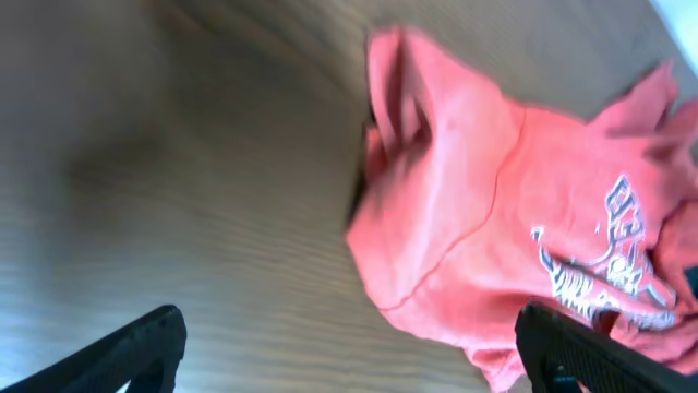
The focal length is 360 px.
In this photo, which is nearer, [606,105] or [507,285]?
[507,285]

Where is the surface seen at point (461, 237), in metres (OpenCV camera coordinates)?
(0.078, 0.029, 0.253)

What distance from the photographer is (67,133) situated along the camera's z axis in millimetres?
140

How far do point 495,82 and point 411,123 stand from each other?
116 mm

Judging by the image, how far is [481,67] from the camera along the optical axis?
0.282 metres

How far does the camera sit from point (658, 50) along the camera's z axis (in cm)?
49.7

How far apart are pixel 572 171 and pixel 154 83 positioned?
0.352m

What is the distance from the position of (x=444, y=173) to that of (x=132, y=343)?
0.646 feet

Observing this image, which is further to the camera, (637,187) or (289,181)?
(637,187)

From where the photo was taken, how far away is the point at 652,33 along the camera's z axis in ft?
1.593

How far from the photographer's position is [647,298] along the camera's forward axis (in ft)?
1.287

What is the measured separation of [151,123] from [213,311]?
92 mm

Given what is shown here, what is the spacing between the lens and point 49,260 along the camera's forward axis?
0.137m

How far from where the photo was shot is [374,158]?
223mm

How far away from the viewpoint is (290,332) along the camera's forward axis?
194 millimetres

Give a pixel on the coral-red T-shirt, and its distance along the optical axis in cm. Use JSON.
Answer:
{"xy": [492, 218], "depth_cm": 27.0}

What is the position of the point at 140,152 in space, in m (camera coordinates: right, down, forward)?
(-0.093, -0.020, 0.154)

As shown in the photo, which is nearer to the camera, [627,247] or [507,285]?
[507,285]
